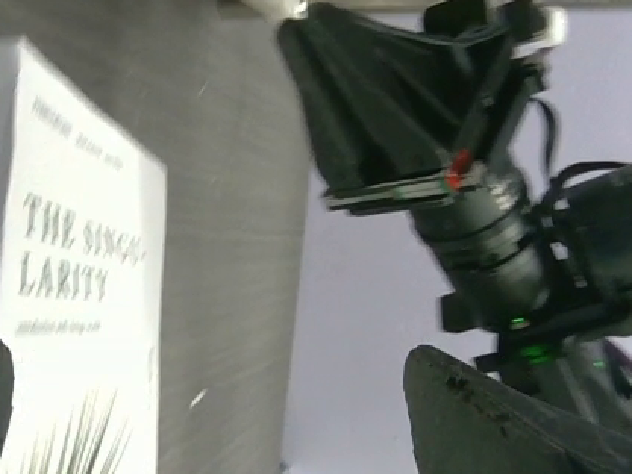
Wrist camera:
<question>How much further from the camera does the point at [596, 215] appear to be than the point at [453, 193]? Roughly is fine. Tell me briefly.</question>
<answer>By about 53 mm.</answer>
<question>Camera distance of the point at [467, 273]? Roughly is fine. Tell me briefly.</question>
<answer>That's 342 mm.</answer>
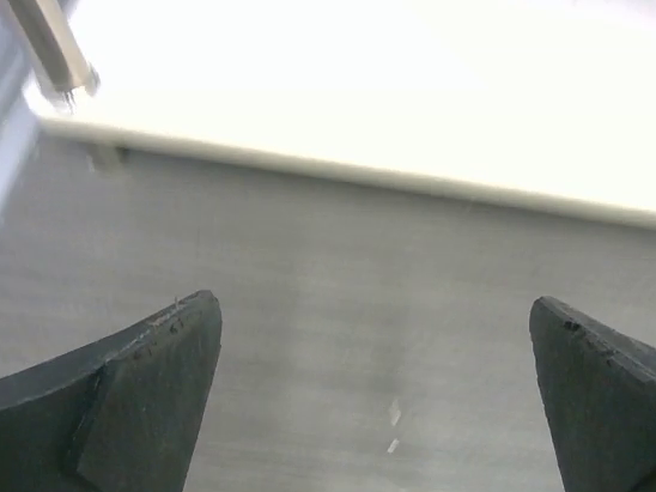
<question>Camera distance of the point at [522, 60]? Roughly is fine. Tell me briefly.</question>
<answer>That's 313 mm.</answer>
